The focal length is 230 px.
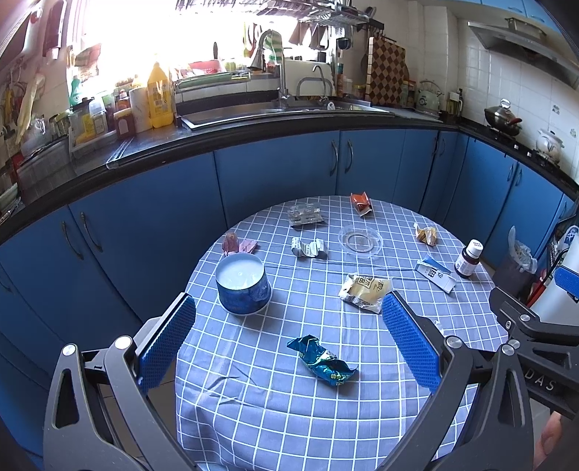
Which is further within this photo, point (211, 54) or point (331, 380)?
point (211, 54)

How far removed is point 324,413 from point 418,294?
0.779 feet

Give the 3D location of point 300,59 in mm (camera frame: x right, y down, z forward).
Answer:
(56, -906, 908)

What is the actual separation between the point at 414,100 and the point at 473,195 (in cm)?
81.3

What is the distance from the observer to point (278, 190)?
611 mm

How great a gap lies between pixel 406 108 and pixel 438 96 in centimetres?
27.7

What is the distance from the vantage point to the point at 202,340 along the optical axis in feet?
0.88

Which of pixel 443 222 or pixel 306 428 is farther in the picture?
pixel 443 222

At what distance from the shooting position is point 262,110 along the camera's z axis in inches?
35.63

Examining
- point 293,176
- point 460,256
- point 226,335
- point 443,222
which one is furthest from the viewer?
point 443,222

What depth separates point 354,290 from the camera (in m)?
0.31

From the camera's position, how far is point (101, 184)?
35.1 cm

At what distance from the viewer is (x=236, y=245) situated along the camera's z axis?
37.5 centimetres

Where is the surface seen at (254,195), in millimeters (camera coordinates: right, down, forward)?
(-92, -103, 581)

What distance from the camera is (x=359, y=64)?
1.03 meters

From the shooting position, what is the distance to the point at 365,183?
0.79 m

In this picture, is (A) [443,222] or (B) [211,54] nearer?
(B) [211,54]

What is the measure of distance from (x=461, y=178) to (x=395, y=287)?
1.34m

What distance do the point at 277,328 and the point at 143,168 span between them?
1.335 feet

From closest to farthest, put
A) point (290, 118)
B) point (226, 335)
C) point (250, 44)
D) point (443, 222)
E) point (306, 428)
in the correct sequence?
point (306, 428), point (226, 335), point (290, 118), point (250, 44), point (443, 222)

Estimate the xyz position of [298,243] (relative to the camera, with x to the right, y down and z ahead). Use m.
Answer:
(0.016, 0.013, 0.394)

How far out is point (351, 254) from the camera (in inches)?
15.72

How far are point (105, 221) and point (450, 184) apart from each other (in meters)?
1.77
